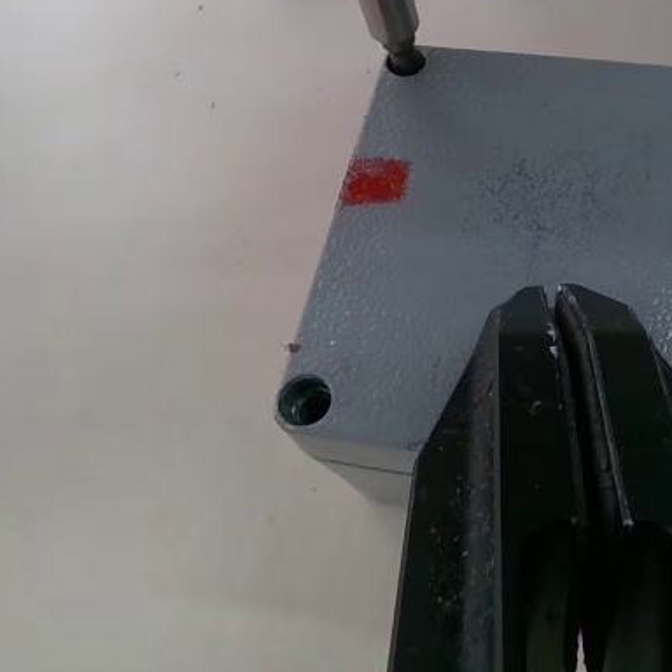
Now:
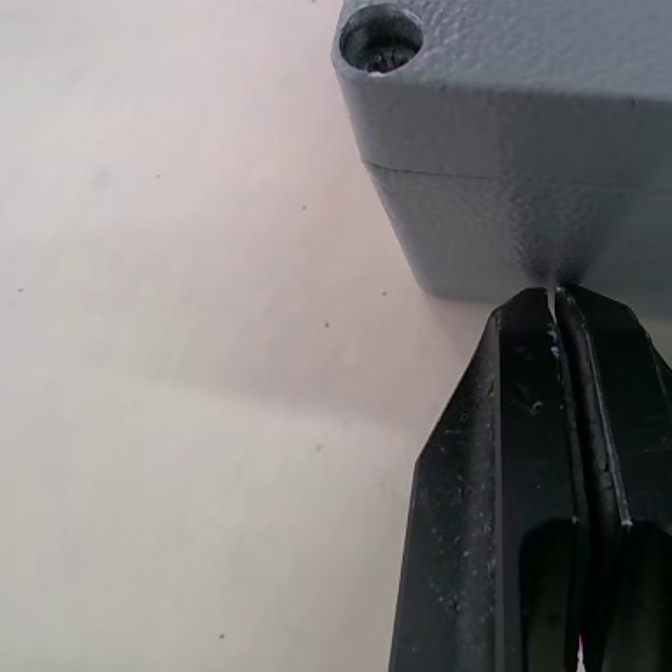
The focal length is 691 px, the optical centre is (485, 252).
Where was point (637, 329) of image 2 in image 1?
on the gripper
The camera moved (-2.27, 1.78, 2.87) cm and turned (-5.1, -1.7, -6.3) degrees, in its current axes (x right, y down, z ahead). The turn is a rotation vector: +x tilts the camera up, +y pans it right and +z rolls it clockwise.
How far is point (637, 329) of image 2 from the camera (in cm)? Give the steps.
Match in image 1: it moves with the camera, so can't triangulate
Depth by eye ≈ 7.3 cm
